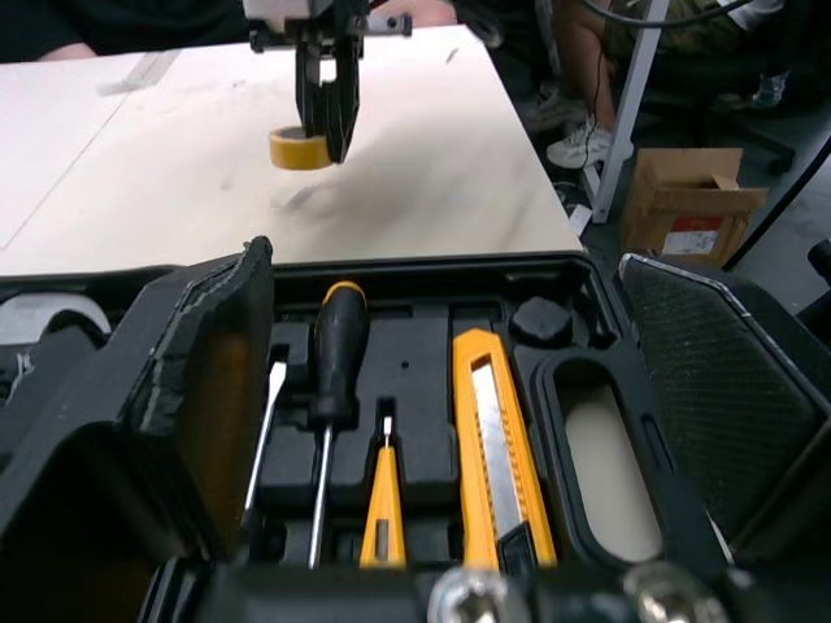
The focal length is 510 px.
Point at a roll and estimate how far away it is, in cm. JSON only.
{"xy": [301, 147], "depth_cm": 31.3}
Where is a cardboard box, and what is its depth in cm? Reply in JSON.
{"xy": [694, 203], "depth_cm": 118.4}
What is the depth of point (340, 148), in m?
0.33
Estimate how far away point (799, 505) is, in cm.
6.0
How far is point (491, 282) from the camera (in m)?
0.26
